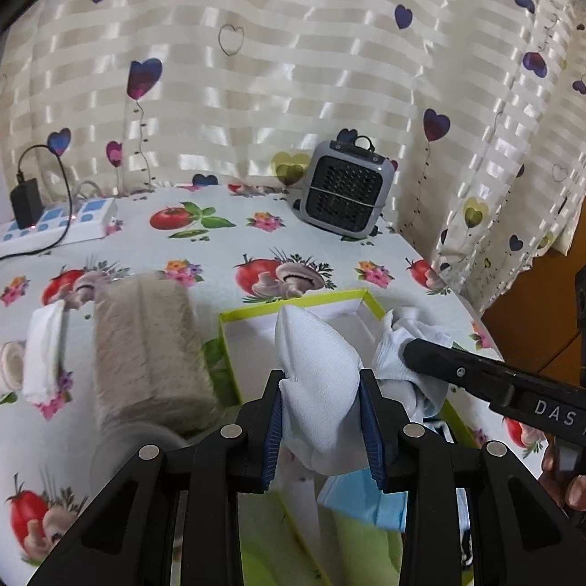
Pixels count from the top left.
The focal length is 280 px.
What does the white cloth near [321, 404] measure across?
Something like 3.0 cm.
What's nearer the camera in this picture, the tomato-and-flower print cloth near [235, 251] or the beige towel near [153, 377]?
The beige towel, by the look of it.
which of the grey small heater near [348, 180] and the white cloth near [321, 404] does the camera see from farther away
The grey small heater, by depth.
